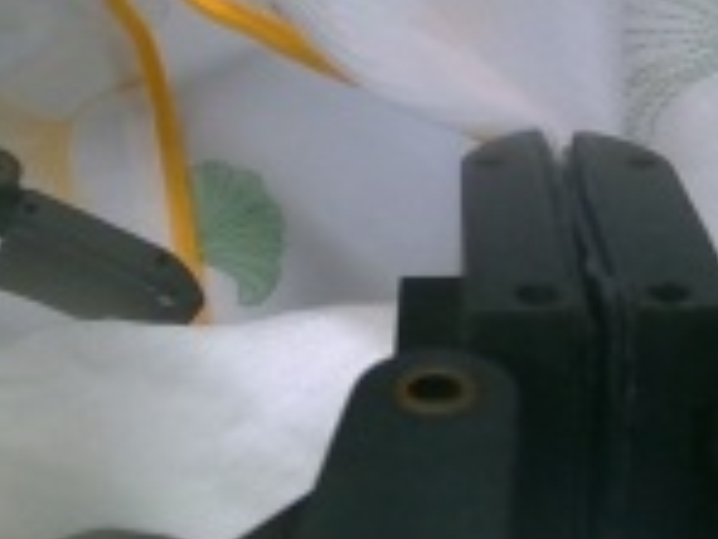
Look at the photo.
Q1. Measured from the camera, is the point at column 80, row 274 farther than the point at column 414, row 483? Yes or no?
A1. Yes.

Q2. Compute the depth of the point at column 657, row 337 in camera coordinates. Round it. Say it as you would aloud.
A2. Three inches.

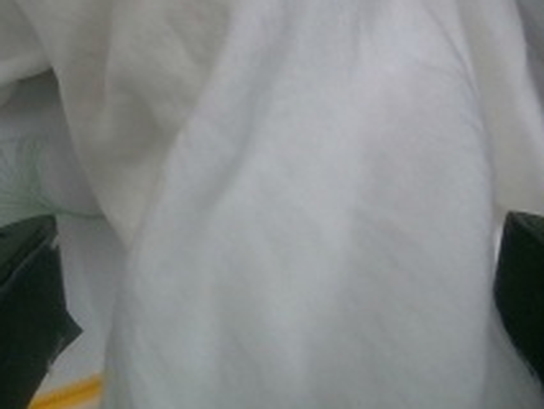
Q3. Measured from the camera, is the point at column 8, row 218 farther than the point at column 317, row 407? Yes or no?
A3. Yes.

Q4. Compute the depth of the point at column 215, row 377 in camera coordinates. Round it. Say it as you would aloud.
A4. Three inches.

